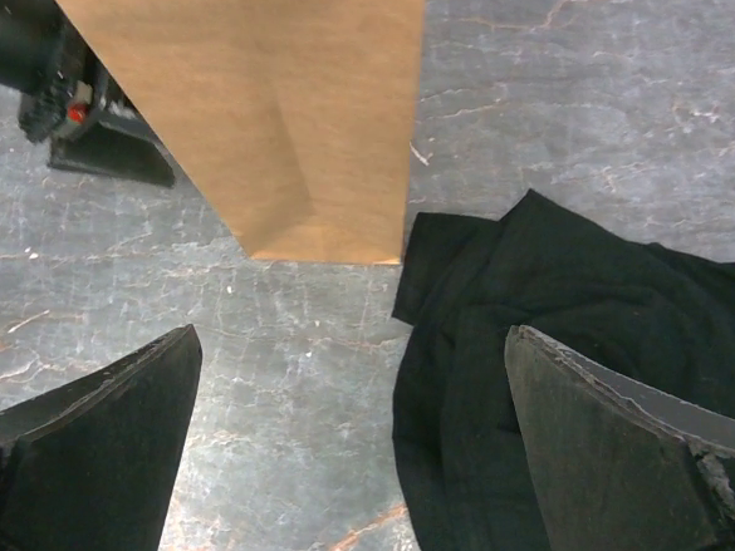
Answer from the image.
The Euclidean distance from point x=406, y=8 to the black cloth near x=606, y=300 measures 24.3 cm.
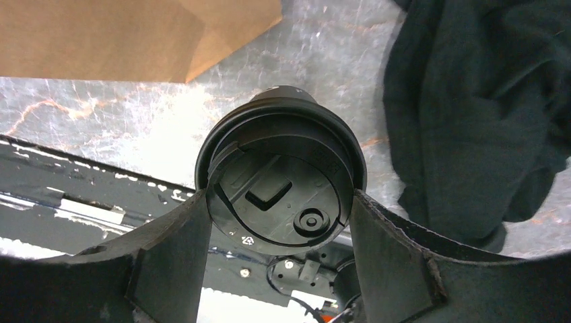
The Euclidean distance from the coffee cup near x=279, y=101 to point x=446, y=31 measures 19.7 cm.
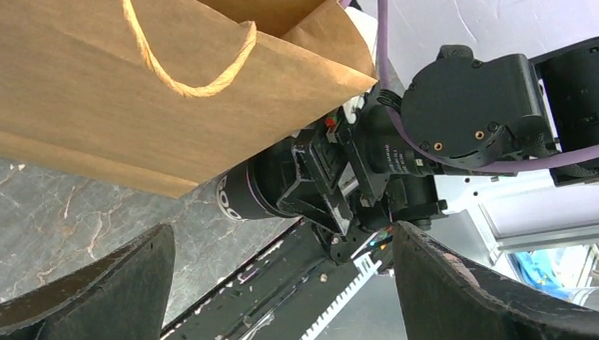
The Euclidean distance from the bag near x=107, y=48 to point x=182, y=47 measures 4.2 cm.
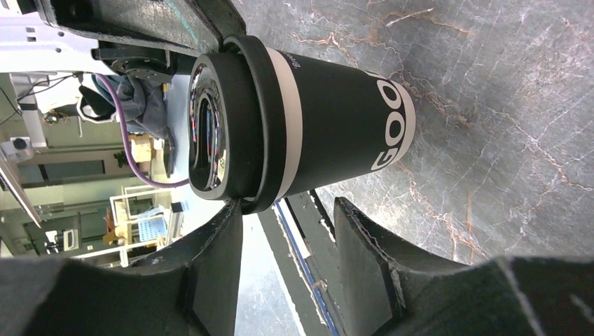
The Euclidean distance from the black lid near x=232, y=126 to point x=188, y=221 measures 68.7 cm.
